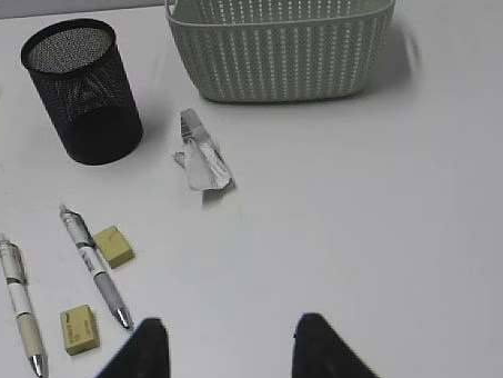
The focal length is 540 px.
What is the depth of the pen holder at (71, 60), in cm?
44.7
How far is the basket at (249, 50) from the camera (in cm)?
47.5
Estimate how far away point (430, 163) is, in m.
0.446
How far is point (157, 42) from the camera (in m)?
0.611
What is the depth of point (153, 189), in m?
0.468
